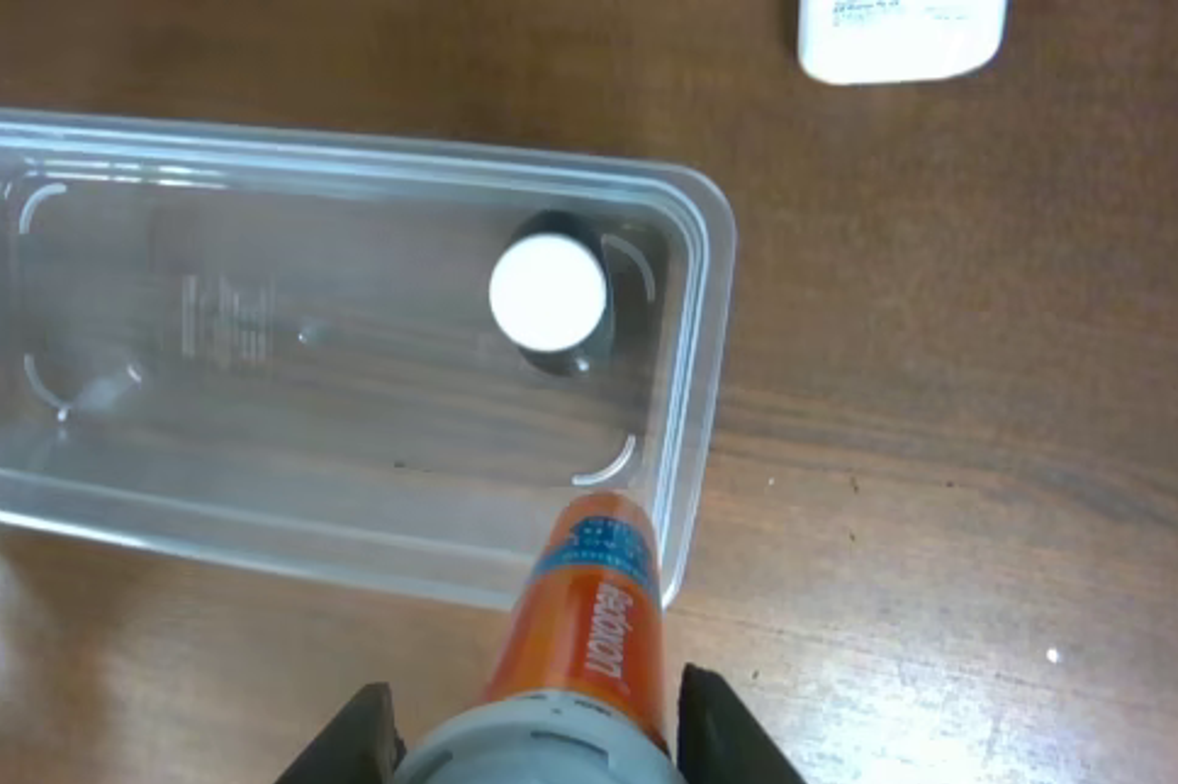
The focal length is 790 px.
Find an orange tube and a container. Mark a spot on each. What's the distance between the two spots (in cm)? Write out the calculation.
Orange tube: pixel (585, 644), depth: about 9.9 cm
Container: pixel (166, 354), depth: about 35.6 cm
Difference in the image plane: about 17.4 cm
Depth difference = 35.6 - 9.9 = 25.7 cm
Distance = sqrt(difference in the image plane^2 + depth difference^2) = sqrt(17.4^2 + 25.7^2) = 31.0 cm
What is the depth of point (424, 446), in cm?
34.3
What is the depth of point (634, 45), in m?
0.296
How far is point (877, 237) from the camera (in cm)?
29.4
